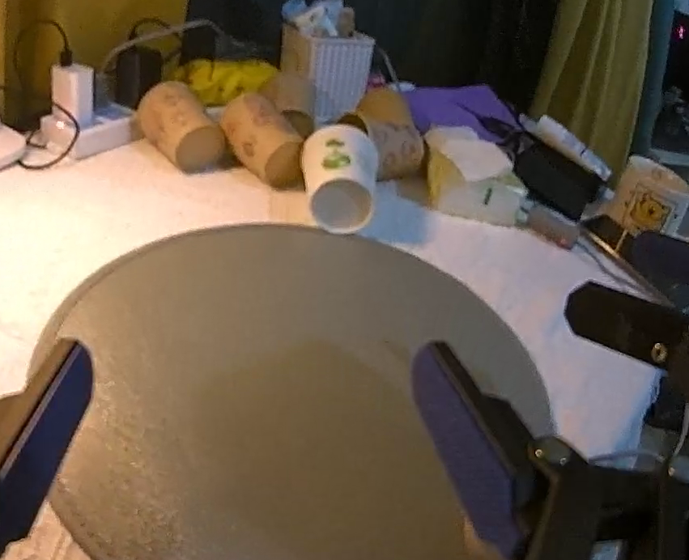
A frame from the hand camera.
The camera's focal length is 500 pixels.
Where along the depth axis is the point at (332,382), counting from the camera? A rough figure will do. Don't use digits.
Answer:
Twenty-eight centimetres.
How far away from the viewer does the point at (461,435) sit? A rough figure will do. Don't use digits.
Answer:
Ten centimetres.
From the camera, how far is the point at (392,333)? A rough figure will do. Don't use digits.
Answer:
Thirty-three centimetres.
